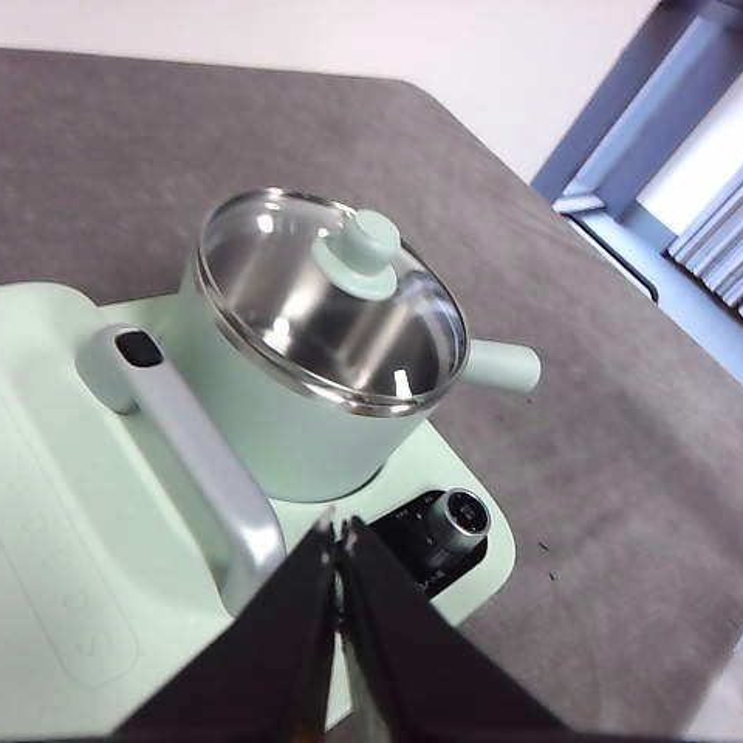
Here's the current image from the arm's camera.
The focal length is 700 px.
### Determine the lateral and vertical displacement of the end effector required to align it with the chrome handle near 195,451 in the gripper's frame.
5.9 centimeters to the left; 5.9 centimeters down

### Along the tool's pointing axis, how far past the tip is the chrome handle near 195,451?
about 15.1 centimeters

